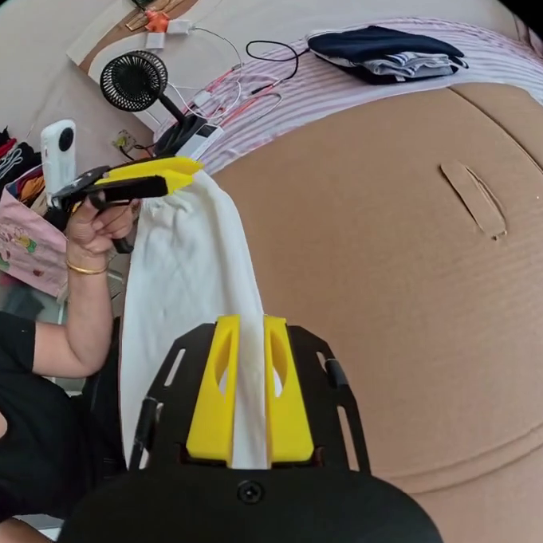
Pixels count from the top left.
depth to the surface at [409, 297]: 0.247m.
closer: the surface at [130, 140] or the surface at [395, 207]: The surface at [395, 207].
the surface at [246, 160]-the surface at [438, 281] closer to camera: The surface at [438, 281].
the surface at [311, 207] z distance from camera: 0.372m.
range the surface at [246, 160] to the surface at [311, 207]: 0.253m.
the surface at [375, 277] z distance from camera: 0.277m.
